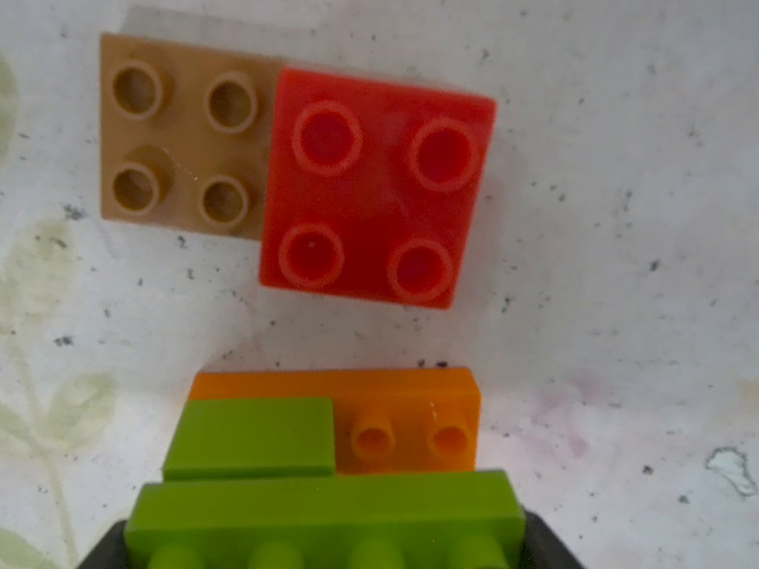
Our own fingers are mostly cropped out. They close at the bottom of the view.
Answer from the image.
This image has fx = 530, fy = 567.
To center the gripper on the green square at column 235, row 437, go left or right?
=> left
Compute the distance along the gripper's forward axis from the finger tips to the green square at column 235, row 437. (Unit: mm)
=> 13 millimeters
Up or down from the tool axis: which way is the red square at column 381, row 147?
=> up
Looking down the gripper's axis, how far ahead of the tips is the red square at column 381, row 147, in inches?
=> 0.4 inches
